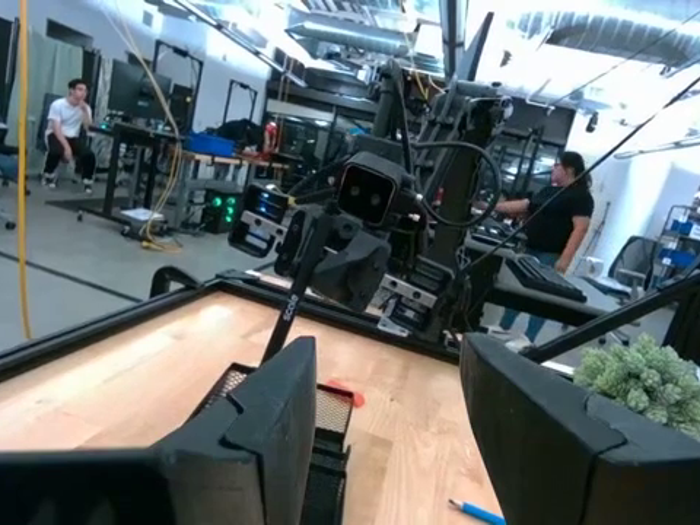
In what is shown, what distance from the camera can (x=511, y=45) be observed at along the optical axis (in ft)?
14.517

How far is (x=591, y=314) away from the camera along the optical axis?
45.05 inches

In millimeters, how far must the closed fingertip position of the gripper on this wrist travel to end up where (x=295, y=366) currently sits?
30

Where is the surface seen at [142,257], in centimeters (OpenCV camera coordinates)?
(-159.2, -3.8, 358.4)

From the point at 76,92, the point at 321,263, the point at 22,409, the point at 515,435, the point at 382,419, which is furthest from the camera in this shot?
the point at 76,92

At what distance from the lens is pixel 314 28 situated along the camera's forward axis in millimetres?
5084

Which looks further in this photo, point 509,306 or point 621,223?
point 621,223

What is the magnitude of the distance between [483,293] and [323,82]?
4.529 meters

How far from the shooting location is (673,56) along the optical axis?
152.27 inches

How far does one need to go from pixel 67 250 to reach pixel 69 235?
369 millimetres

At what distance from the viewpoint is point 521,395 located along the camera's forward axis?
77 millimetres

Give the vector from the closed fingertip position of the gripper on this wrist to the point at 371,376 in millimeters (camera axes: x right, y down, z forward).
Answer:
(19, 131, 514)

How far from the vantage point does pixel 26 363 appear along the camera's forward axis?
1.432 feet

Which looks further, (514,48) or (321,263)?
(514,48)

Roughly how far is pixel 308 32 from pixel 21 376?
17.620 ft

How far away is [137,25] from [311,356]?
582.6 cm

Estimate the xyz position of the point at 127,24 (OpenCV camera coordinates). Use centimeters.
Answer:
(-230.7, -247.1, 484.7)

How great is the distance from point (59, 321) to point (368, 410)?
2.311 metres

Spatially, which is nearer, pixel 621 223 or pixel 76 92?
pixel 76 92

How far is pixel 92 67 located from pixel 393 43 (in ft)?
10.030

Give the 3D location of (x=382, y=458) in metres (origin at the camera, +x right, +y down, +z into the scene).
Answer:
(0.031, 0.188, 0.449)

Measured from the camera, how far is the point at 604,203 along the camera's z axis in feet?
14.565

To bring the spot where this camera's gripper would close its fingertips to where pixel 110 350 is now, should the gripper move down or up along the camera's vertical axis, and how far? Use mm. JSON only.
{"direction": "down", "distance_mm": 77}

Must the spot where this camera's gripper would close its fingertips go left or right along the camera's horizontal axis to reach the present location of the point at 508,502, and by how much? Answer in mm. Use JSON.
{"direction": "right", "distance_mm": 19}

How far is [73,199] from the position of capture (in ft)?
14.827

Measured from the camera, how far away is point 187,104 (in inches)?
176.74

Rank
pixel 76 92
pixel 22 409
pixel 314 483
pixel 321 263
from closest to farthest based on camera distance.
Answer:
1. pixel 321 263
2. pixel 314 483
3. pixel 22 409
4. pixel 76 92
